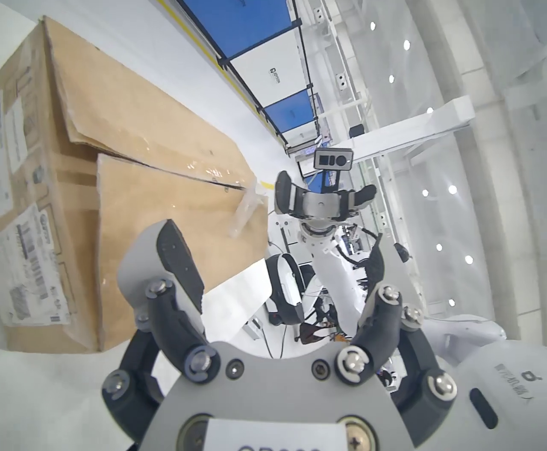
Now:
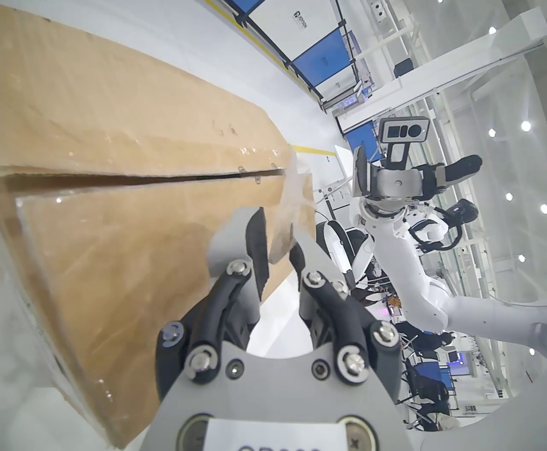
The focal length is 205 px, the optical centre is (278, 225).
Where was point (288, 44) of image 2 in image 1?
[262, 93]
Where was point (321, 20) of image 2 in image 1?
[292, 80]
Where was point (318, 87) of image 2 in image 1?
[284, 134]
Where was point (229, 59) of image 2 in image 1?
[207, 94]
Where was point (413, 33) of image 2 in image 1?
[366, 104]
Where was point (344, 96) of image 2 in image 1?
[306, 146]
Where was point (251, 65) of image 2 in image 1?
[226, 104]
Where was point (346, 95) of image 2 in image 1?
[308, 145]
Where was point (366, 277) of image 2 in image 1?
[314, 312]
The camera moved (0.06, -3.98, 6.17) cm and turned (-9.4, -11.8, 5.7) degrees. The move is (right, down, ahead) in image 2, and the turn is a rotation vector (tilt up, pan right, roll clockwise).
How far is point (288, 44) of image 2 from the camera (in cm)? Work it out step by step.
Match in image 1: (262, 93)
Lens distortion: too large to triangulate
Depth ≈ 302.2 cm
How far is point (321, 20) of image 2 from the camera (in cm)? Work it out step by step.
Match in image 1: (292, 80)
Lens distortion: too large to triangulate
Depth ≈ 274.5 cm
